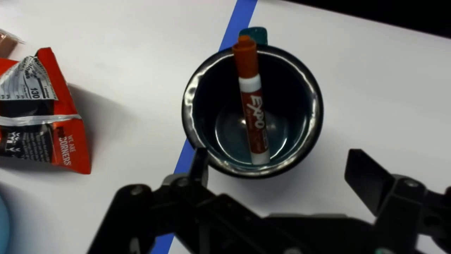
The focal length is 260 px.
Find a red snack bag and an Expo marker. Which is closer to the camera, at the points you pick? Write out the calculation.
Red snack bag: at (70, 141), depth ≈ 26.4 cm
Expo marker: at (253, 120), depth ≈ 21.6 cm
Comparison: 21.6 < 26.4
Answer: Expo marker
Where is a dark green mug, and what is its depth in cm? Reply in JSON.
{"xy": [318, 106], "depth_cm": 18.7}
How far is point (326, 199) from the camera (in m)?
0.26
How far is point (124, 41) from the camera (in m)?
0.32
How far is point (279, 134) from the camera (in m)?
0.26
